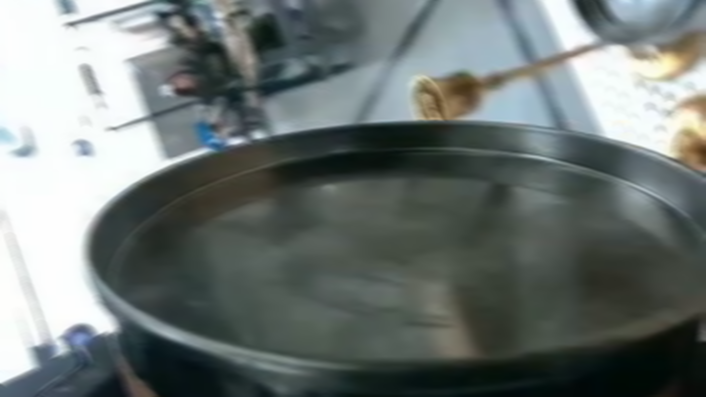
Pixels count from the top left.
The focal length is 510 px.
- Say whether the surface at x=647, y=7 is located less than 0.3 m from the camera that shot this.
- Yep.
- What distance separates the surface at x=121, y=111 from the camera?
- The camera is 3.07 m from the surface at x=121, y=111.
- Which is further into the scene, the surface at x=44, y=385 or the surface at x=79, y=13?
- That's the surface at x=79, y=13.
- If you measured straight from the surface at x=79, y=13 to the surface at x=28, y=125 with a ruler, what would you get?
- Somewhere around 0.73 m.
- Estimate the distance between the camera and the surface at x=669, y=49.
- I'd say 0.30 m.
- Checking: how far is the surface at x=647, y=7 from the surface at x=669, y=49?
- Looks like 0.11 m.
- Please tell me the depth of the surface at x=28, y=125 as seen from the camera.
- Approximately 3.06 m.
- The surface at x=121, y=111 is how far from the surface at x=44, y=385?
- About 3.34 m, straight-line.
